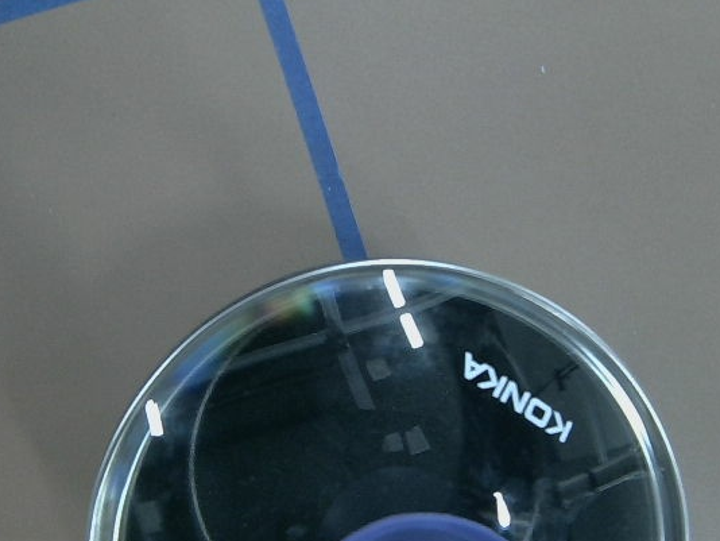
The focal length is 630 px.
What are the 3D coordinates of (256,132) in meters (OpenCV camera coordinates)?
(-0.043, -0.057, 0.265)

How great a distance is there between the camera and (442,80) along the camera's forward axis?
270 millimetres

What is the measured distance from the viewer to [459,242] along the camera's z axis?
0.885 feet

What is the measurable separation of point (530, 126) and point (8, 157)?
0.217 metres

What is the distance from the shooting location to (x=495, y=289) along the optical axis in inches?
8.82

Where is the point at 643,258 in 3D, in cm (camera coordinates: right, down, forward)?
(12.6, -0.5, 27.5)

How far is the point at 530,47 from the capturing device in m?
0.272

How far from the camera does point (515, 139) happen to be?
271 millimetres

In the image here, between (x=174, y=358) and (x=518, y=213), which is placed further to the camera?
(x=518, y=213)

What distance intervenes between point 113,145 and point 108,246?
4.1cm

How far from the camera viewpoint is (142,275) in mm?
261

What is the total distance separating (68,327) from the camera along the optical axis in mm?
260

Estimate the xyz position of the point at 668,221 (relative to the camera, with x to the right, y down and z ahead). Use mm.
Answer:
(137, -22, 275)

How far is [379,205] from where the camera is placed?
0.878ft

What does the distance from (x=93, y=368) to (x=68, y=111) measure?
105 millimetres

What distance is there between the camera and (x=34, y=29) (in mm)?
260

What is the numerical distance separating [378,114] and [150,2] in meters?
0.103

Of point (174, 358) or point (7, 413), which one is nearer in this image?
point (174, 358)

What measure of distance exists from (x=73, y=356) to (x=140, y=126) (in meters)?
0.099

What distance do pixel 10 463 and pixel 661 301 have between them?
0.286 metres
